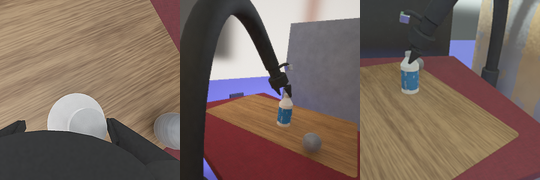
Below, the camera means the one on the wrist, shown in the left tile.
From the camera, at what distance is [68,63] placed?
0.849 ft

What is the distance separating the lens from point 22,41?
24.0 cm

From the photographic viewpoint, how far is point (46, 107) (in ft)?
0.773

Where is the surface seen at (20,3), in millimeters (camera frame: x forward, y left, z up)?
(249, 136, 170)

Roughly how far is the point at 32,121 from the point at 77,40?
180 mm

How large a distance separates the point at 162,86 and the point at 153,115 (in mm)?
72

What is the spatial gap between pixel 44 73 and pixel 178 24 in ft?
1.166

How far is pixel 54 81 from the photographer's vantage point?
0.247m

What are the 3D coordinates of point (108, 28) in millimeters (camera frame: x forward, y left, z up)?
(296, -39, 136)

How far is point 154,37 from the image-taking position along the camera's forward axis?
32.7 centimetres

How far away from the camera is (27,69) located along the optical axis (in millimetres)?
235

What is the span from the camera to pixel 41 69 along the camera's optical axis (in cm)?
24.2

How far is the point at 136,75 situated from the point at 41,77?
0.200m

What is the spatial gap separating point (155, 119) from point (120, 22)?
227 millimetres

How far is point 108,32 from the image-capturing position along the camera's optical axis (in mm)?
295

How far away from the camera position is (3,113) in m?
0.214

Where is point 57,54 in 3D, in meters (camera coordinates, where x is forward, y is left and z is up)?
(0.256, 0.063, 0.070)
